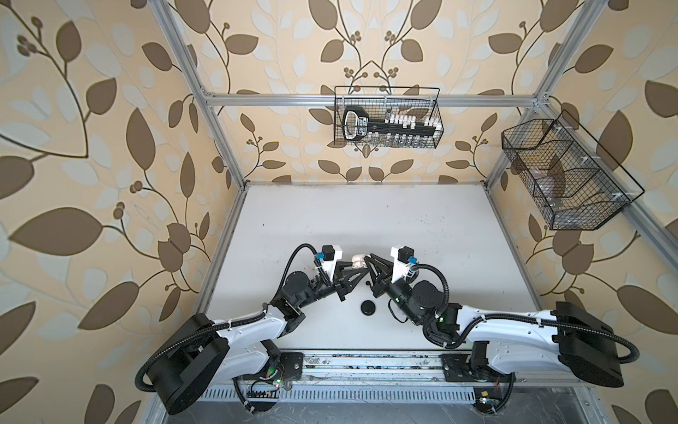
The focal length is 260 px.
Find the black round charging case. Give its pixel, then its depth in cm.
(368, 307), 84.8 cm
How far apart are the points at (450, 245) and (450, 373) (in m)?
0.46
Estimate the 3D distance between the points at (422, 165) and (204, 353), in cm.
104.8
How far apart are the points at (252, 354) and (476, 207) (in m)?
1.01
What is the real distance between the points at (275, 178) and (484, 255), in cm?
96.7
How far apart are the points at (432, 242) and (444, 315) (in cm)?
47.5
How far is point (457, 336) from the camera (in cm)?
55.6
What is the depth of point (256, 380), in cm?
73.0
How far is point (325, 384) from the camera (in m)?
0.73
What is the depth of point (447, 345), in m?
0.57
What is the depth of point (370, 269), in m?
0.70
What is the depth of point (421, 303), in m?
0.54
